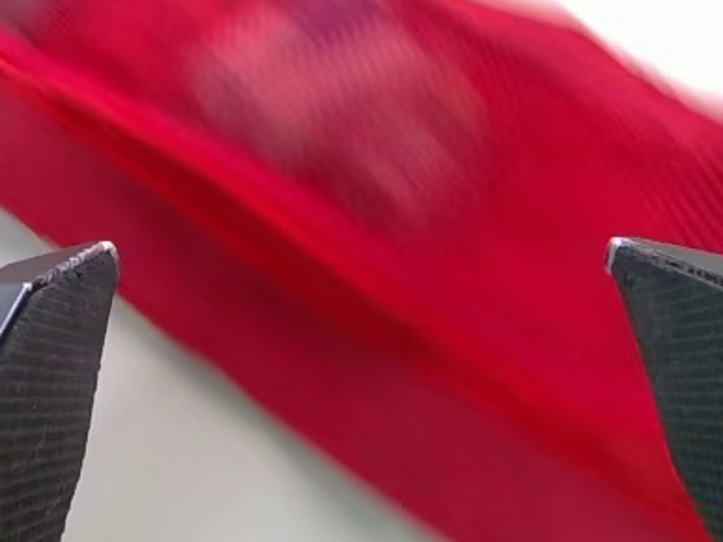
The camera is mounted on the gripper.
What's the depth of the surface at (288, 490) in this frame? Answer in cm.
17.7 cm

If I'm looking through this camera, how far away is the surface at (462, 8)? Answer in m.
0.268 m

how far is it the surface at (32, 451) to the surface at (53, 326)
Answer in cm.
1.3 cm

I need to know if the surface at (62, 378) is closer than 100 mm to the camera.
Yes

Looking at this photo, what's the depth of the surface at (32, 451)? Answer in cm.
6.9 cm

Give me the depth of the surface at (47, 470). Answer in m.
0.073 m

